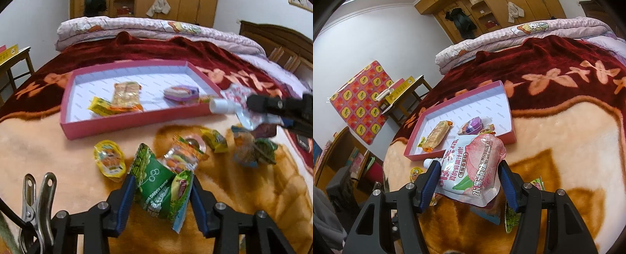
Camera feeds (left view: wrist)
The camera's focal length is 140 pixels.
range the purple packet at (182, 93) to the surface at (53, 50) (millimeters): 2133
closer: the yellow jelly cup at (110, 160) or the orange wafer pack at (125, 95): yellow jelly cup
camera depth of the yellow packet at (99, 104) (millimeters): 193
